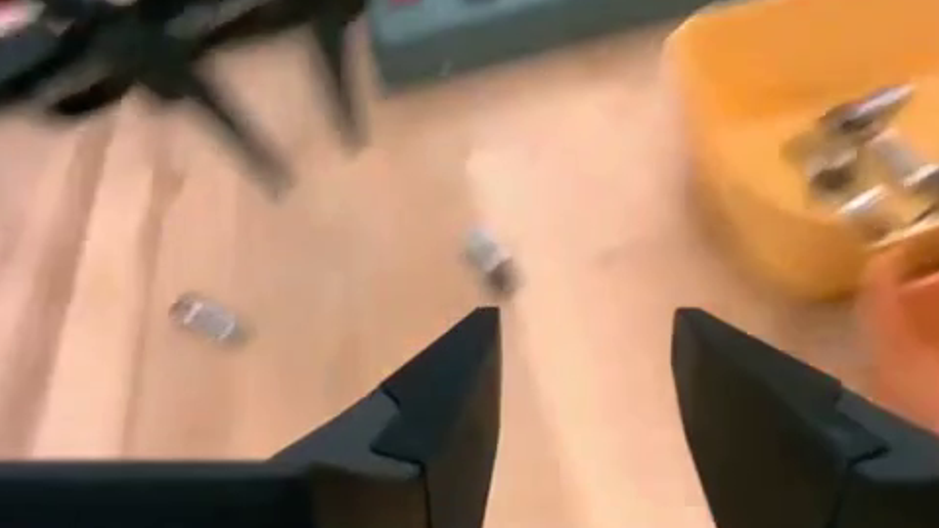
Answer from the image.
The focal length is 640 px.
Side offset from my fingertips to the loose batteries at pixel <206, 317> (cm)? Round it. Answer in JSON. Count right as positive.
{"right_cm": -18}

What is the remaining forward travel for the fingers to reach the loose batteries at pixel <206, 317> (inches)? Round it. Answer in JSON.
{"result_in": 7}

